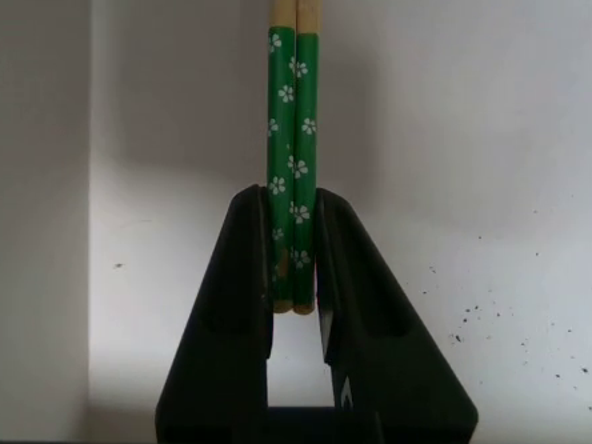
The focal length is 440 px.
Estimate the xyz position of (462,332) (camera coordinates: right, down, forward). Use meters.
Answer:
(0.070, 0.047, 0.193)

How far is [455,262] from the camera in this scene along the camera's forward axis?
18.6 cm

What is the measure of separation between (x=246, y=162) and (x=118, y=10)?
0.070m

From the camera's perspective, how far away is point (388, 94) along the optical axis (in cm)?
16.9

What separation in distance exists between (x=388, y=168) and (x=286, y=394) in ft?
0.320

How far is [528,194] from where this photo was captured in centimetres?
18.1

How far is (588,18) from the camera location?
0.167 metres

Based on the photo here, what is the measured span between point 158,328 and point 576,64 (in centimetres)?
19.2

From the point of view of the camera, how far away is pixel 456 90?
0.562 ft

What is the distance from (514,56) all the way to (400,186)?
6.3 cm

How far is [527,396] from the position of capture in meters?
0.202

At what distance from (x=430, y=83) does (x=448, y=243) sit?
0.211 feet

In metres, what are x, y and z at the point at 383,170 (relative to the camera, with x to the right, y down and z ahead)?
(0.034, -0.021, 0.175)

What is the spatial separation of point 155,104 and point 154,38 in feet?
0.076

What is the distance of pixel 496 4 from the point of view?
165 mm

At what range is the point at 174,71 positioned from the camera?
154 millimetres

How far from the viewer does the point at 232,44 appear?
0.155 m

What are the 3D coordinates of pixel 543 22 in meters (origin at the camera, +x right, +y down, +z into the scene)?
(0.091, -0.074, 0.167)
